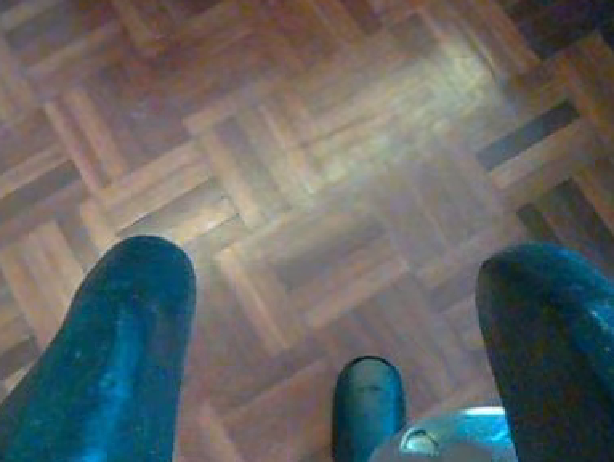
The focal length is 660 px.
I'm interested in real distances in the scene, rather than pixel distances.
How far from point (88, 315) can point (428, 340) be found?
628 mm

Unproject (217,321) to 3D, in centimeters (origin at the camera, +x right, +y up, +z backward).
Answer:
(-9.6, -9.5, -67.4)

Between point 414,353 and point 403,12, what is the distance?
0.39 meters

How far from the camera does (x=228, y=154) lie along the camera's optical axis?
2.325ft

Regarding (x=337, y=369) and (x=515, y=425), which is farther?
(x=337, y=369)

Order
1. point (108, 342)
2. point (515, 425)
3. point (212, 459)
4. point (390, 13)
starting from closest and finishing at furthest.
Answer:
point (108, 342), point (515, 425), point (212, 459), point (390, 13)

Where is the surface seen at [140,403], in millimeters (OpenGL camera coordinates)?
(-17, -18, -65)

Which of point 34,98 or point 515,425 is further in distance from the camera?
point 34,98

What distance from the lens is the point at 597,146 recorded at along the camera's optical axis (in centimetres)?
71.3

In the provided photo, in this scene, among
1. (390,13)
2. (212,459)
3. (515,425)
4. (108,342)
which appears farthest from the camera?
(390,13)

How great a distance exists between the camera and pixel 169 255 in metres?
0.09

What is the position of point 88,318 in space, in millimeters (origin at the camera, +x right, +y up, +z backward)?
(-24, -10, -71)

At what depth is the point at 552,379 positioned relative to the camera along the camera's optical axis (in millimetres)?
78

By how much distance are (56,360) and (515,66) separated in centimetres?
74.2

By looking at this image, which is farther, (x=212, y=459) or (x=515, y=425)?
(x=212, y=459)

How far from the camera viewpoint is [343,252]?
2.261ft

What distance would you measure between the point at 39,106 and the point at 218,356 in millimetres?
350

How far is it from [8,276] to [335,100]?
405 mm

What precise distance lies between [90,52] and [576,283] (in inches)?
29.25

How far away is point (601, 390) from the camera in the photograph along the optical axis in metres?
0.07

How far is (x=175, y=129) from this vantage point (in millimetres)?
714

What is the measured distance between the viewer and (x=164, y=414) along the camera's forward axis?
0.08 meters

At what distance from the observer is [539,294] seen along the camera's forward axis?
0.08 metres
